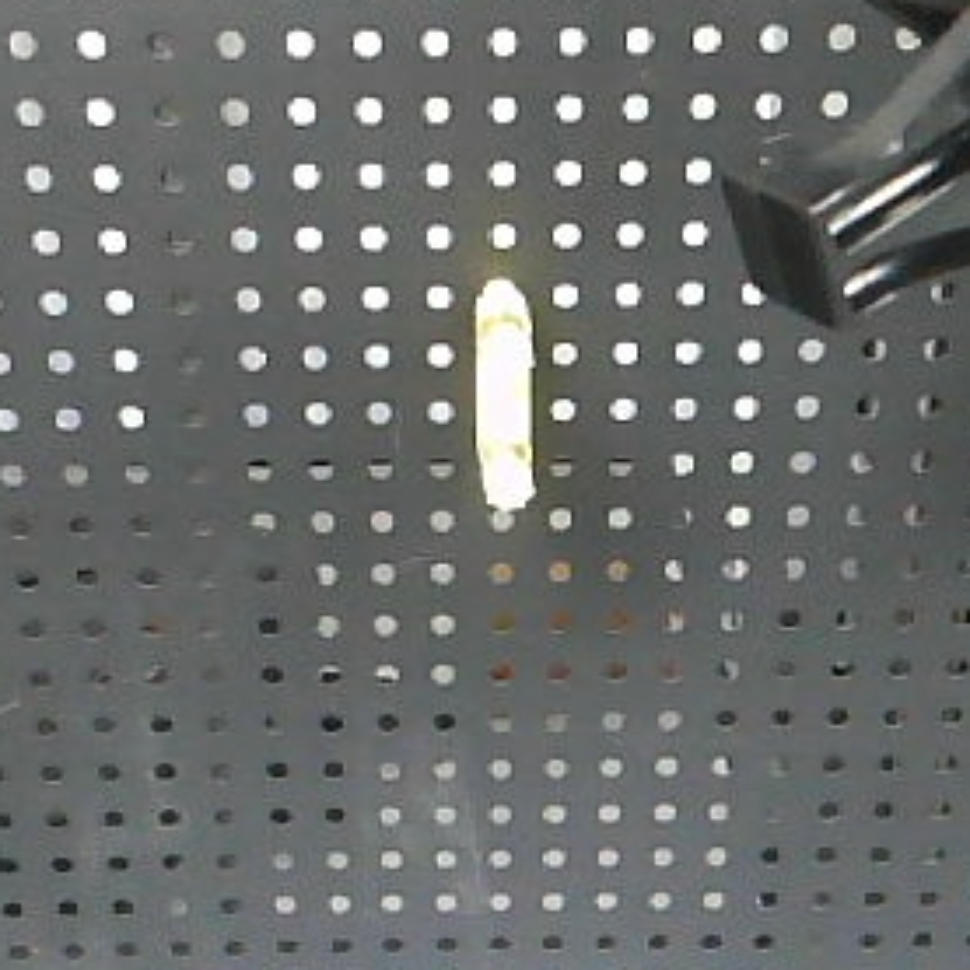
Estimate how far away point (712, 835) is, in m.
0.499
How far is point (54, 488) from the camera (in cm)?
44.7
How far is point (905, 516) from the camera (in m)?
0.457
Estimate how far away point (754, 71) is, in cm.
40.5
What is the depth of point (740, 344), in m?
0.435
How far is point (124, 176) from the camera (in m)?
0.411
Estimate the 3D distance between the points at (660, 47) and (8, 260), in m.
0.164
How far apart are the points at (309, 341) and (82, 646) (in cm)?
11.0
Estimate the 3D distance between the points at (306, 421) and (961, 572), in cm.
18.0
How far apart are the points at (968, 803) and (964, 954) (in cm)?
5.6
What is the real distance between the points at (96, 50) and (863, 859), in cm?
30.8
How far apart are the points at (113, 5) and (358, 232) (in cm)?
7.7
